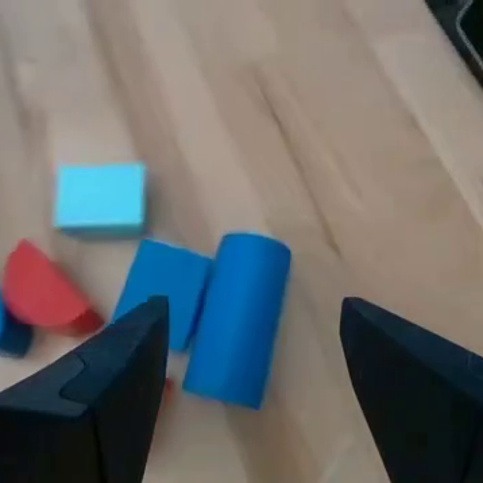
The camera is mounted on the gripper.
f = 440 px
Were the cyan block located at column 99, row 201 exchanged with an item placed at the very middle of the picture, in which direction, left or right, would the item be carried?
left
Would a sideways shift to the camera's left take the gripper toward or away from the cyan block located at column 99, row 201?
toward
